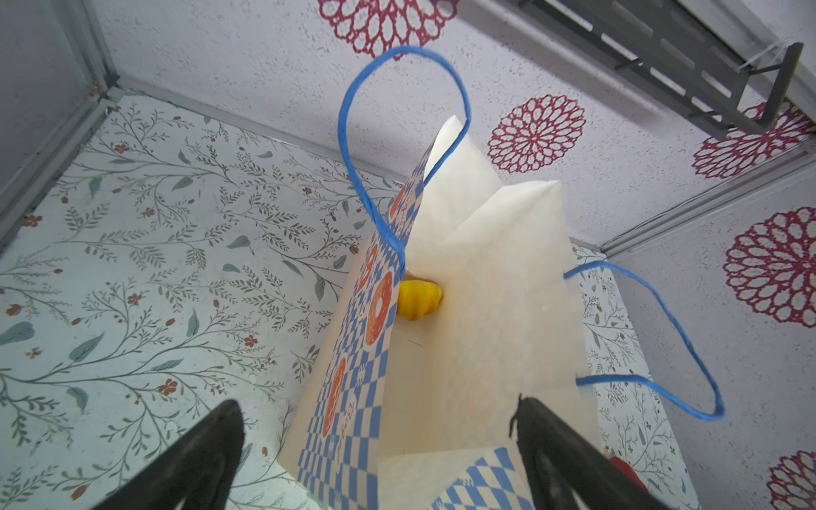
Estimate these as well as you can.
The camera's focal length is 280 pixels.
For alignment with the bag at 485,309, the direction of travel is right.
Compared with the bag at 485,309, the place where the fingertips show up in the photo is lower.
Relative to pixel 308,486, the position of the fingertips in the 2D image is higher.
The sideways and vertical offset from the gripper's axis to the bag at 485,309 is 11.7 centimeters right and 10.7 centimeters down.
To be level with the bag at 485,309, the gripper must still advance 19.4 centimeters.
